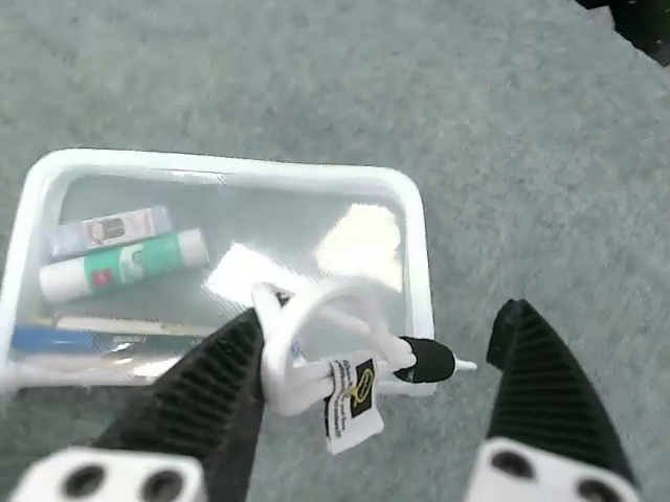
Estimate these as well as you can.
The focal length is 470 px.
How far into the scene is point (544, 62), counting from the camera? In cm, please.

34.1 centimeters

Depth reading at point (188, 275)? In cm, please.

26.2 centimeters

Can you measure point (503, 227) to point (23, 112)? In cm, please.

29.0 centimeters

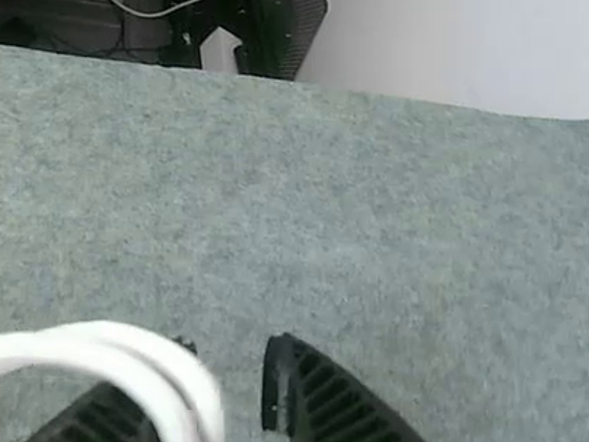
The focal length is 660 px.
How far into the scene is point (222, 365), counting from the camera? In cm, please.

33.5 centimeters

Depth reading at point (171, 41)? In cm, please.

133.7 centimeters

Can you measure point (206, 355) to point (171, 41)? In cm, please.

110.7 centimeters

